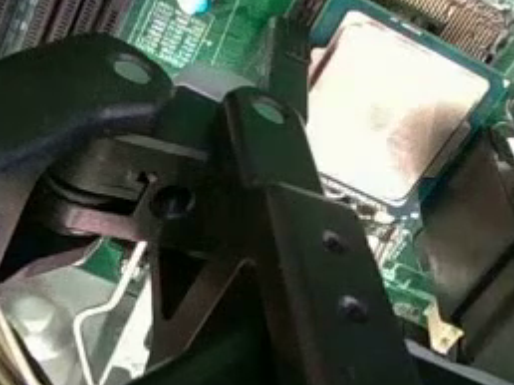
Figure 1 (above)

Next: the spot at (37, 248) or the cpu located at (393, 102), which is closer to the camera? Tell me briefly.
The spot at (37, 248).
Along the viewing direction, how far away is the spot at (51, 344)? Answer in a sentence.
The depth is 0.221 metres.
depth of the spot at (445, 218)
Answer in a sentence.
The depth is 0.149 metres.
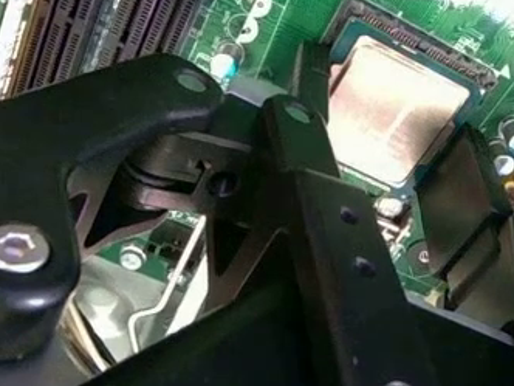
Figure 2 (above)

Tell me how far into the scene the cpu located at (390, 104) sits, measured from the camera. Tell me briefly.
0.139 metres.
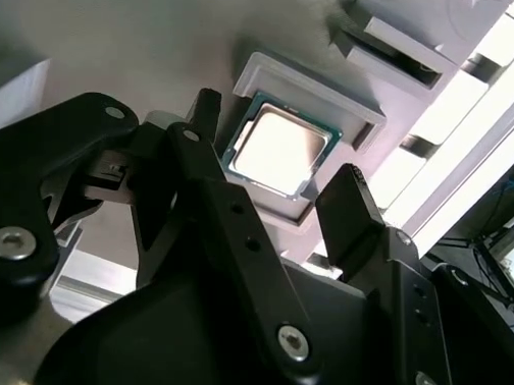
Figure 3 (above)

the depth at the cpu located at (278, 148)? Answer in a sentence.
It's 0.157 metres away.
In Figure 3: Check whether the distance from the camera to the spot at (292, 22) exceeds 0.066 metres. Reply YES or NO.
YES
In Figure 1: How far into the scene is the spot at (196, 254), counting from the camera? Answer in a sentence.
It's roughly 0.113 metres from the lens.
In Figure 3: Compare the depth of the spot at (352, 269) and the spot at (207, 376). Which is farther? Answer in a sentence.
It would be the spot at (352, 269).
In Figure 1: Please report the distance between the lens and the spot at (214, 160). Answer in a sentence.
The camera is 0.109 metres from the spot at (214, 160).
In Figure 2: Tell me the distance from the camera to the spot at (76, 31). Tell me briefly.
Close to 0.146 metres.
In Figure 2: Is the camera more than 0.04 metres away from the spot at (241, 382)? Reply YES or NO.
YES
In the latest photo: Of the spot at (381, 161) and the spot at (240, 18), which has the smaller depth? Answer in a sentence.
That would be the spot at (240, 18).
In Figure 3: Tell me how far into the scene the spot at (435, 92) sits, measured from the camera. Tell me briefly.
Roughly 0.132 metres from the viewpoint.
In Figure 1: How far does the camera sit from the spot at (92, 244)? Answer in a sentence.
The camera is 0.108 metres from the spot at (92, 244).
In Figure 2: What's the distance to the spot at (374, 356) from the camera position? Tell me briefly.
Depth: 0.068 metres.
